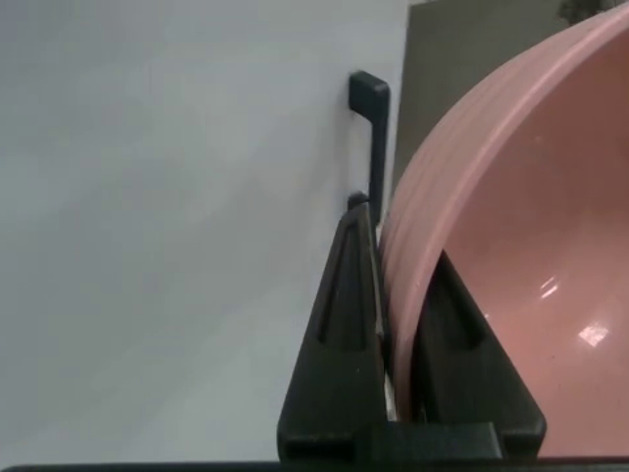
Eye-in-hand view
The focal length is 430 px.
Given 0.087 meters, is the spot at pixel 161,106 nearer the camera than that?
no

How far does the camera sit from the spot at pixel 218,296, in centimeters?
25.9 centimeters

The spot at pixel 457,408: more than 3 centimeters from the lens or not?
yes

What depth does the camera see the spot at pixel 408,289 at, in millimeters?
77 millimeters

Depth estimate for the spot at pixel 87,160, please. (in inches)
6.7 inches

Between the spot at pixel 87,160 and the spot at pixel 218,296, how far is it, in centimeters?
11.4 centimeters

